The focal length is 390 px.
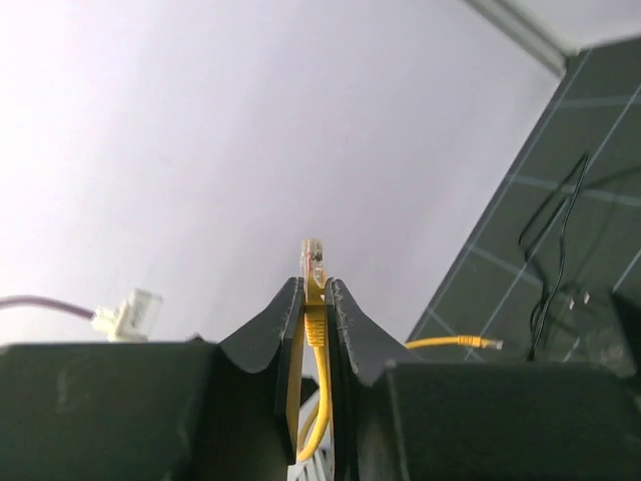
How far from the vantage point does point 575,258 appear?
1.286 feet

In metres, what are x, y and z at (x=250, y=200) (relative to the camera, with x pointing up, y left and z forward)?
(0.053, 0.097, 0.536)

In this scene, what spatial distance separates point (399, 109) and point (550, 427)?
551 millimetres

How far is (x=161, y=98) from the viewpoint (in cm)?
48.0

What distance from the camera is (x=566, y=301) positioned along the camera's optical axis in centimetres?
38.1

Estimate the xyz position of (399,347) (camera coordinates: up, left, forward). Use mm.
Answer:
(-23, -16, 83)

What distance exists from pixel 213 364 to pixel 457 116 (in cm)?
58.8

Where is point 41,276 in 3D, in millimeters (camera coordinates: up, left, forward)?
(-47, 369, 510)

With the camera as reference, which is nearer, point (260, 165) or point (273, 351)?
point (273, 351)

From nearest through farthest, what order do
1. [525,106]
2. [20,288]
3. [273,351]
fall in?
[273,351] < [20,288] < [525,106]

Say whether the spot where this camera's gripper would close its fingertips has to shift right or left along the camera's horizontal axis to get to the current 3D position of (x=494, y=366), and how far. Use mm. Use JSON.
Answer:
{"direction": "right", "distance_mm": 18}

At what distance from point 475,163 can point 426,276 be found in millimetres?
184

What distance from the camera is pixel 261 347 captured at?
80mm

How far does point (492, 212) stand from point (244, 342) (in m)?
0.517

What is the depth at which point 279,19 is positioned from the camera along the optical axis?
479 millimetres

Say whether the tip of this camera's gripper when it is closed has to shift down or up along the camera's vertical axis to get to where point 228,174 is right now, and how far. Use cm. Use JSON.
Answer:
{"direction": "up", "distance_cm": 10.4}

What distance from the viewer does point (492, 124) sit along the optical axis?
569 mm

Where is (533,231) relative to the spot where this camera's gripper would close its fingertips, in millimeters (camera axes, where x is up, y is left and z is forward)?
(27, -249, 304)

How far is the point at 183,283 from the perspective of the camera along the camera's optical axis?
0.551 meters

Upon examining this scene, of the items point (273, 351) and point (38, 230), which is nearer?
point (273, 351)

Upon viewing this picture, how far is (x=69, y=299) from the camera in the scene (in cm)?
52.6

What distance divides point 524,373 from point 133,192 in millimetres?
544

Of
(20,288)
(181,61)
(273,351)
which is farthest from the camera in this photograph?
(20,288)

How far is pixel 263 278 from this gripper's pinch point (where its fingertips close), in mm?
431

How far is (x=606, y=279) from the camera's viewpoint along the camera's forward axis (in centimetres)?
35.5

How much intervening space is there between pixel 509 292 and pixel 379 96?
0.982 ft
